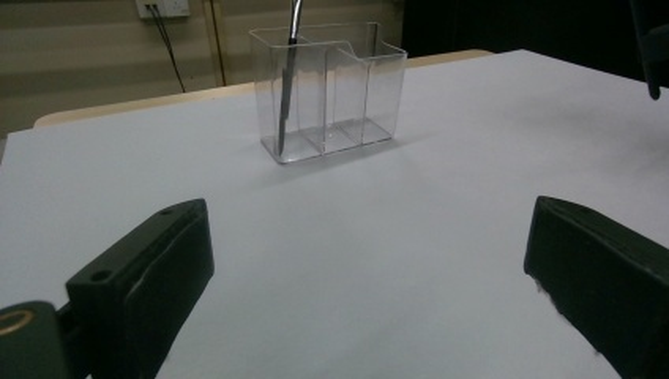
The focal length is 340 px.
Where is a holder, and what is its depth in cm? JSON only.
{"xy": [347, 70], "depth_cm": 28.0}
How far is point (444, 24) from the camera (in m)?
1.447
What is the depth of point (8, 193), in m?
0.261
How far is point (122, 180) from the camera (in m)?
0.278
